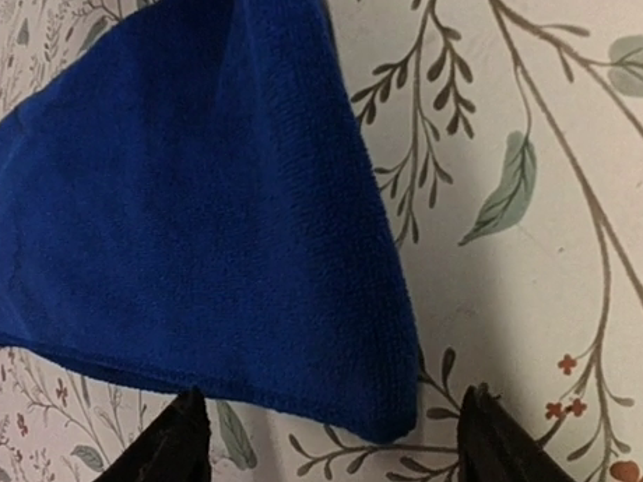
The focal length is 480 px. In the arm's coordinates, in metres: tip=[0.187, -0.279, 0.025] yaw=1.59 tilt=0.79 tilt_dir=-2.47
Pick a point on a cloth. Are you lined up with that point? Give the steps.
Cloth: pixel (179, 227)
Going straight down, the gripper lands at: (366, 398)
Offset right in the picture ≈ -0.067 m
Offset up in the picture ≈ 0.043 m
Picture right, in the arm's axes = (cos(yaw), sin(yaw)) = (cos(1.59), sin(1.59)) = (-0.019, 1.000)
Picture up, in the arm's axes = (-sin(yaw), cos(yaw)) = (-1.000, -0.019)
Move = offset right · picture right + offset up · picture up = -0.067 · (-0.019, 1.000) + 0.043 · (-1.000, -0.019) = (-0.042, -0.068) m
Goal = tip + move = (0.187, -0.279) + (-0.042, -0.068) = (0.145, -0.347) m
Distance to move = √((-0.042)² + (-0.068)²) = 0.080 m
Lined up (within 0.02 m)? 0.080 ≥ 0.02, so no
